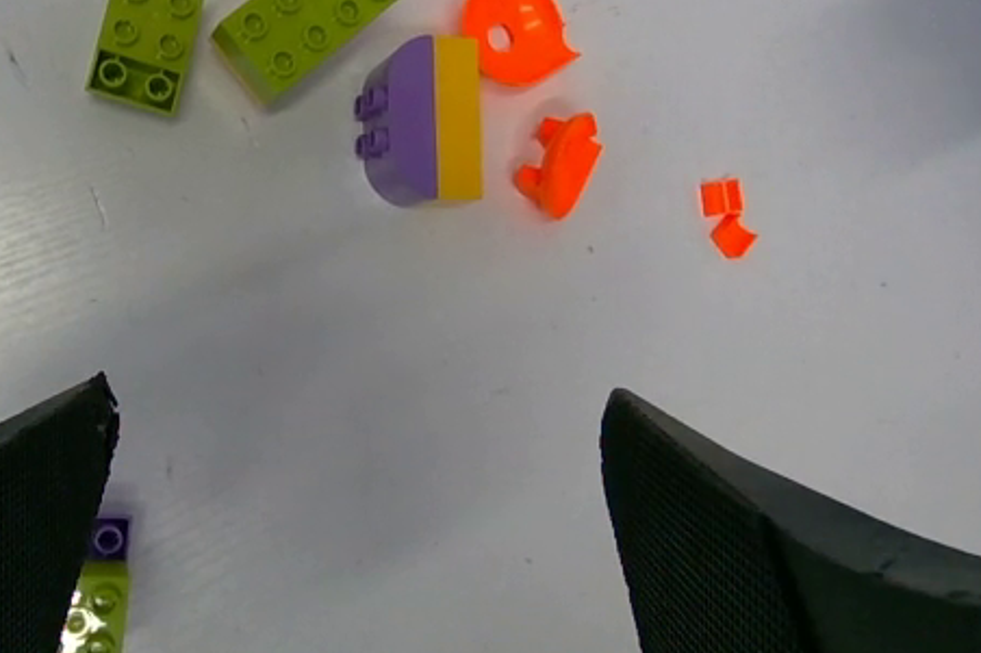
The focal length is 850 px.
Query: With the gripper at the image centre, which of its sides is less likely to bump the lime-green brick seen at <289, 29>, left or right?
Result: right
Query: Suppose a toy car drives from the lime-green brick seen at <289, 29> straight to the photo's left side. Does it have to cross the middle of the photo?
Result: no
